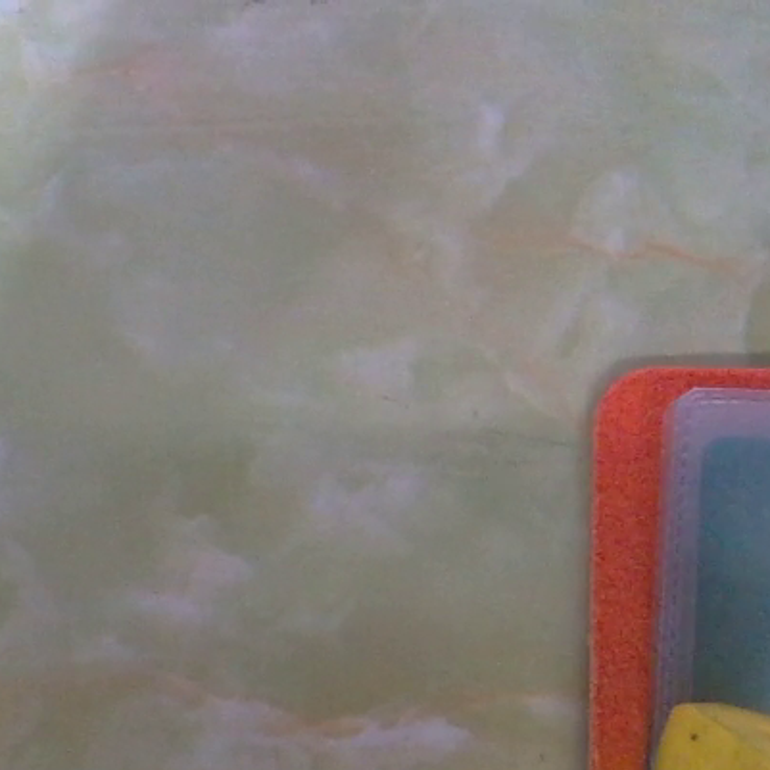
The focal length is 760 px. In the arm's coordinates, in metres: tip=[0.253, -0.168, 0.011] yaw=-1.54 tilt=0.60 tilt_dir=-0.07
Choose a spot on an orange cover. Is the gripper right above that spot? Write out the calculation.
Orange cover: at (634, 408)
Going straight down, the gripper lands at: (282, 693)
Error right in the picture: about 0.046 m
Error up in the picture: about 0.037 m
Picture right, in the arm's axes = (cos(yaw), sin(yaw)) = (cos(-1.54), sin(-1.54)) = (0.031, -1.000)
Picture up, in the arm's axes = (-sin(yaw), cos(yaw)) = (1.000, 0.031)
Move = error right * picture right + error up * picture up = 0.046 * (0.031, -1.000) + 0.037 * (1.000, 0.031) = (0.038, -0.045) m
Goal = tip + move = (0.253, -0.168) + (0.038, -0.045) = (0.291, -0.213) m
Length of the move = sqrt(0.038^2 + (-0.045)^2) = 0.059 m
Lined up (within 0.02 m)? 0.059 >= 0.02, so no
